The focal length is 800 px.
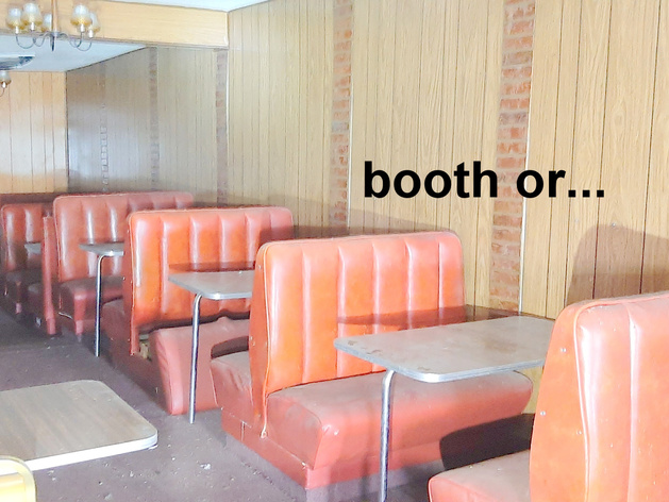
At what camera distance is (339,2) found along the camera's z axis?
4879mm

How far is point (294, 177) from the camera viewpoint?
5.41 m

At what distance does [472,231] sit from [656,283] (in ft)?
3.38

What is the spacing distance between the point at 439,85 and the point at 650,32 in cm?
121

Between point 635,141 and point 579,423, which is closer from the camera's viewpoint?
point 579,423

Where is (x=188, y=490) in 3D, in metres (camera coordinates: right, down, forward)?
(-0.59, 0.97, 3.22)

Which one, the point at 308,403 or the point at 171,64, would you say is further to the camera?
the point at 171,64

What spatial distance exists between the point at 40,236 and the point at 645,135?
200 inches

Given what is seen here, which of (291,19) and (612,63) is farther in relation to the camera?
(291,19)

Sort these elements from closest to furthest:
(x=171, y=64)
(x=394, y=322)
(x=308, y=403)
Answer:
(x=308, y=403) → (x=394, y=322) → (x=171, y=64)

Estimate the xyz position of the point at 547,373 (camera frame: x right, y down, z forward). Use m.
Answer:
(0.53, 0.31, 2.01)

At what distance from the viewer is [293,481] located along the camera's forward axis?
3.24 m

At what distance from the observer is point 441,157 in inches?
165

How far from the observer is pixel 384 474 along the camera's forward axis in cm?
269

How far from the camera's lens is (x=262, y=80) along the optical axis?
226 inches

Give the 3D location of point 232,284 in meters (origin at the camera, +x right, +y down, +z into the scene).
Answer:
(-0.48, 0.16, 3.73)

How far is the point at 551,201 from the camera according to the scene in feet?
11.8

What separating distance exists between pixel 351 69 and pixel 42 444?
3.45 m

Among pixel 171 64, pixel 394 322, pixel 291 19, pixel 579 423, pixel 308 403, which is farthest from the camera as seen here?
pixel 171 64

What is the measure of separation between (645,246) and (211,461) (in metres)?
2.04

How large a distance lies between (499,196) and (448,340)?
128cm

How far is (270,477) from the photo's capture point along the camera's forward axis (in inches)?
132

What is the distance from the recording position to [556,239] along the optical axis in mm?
3584
